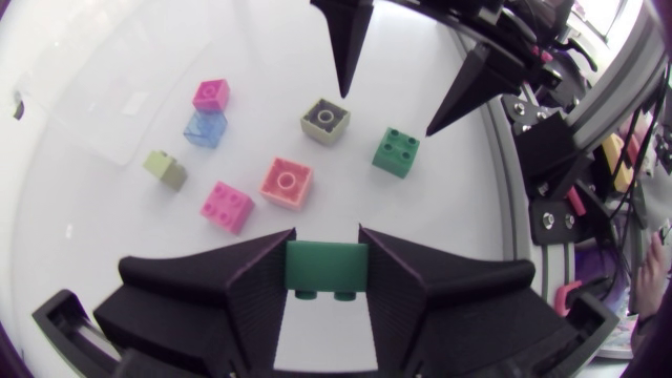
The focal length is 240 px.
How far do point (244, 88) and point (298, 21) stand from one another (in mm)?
158

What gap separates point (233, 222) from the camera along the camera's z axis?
16.3 cm

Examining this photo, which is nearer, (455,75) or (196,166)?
(196,166)

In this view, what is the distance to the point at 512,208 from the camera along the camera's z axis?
0.549 ft

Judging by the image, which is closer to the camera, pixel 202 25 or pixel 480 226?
pixel 480 226

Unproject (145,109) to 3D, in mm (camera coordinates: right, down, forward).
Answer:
(-238, -81, 240)

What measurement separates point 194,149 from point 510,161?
1.009 feet

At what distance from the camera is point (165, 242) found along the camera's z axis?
0.172 metres

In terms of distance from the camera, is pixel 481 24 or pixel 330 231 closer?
pixel 481 24

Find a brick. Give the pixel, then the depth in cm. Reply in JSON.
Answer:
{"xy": [327, 267], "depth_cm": 8.8}

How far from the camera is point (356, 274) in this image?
87 mm

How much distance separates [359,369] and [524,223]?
0.583 ft

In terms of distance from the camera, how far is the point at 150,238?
0.172m

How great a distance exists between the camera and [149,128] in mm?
226

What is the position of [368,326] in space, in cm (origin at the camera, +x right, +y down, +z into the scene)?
(3.1, 11.5, 14.8)

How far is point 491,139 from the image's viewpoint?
21.2 cm

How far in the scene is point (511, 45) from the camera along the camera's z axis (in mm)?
98

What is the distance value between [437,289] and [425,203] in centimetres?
16.6
